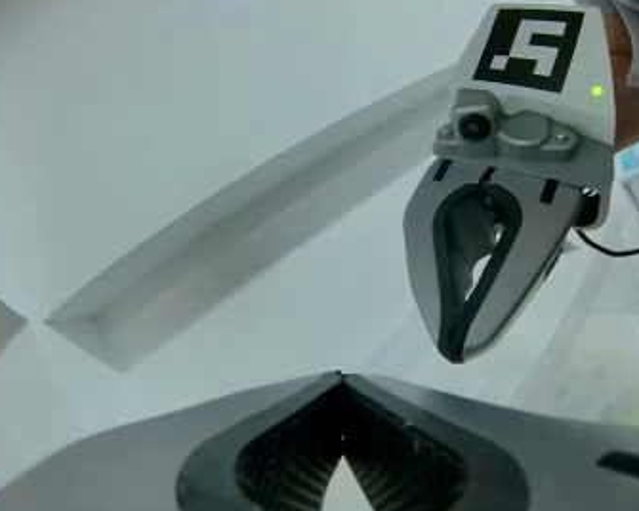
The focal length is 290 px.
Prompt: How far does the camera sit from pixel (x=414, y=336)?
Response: 0.618 metres

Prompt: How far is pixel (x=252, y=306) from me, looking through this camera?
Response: 0.591 metres

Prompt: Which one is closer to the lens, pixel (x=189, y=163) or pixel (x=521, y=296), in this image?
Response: pixel (x=521, y=296)

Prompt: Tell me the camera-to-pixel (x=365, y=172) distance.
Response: 0.635 metres

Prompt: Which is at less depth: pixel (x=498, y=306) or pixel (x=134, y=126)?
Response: pixel (x=498, y=306)

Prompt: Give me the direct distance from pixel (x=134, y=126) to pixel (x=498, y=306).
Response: 0.562 metres

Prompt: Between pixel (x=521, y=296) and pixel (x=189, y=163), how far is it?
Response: 0.487 metres

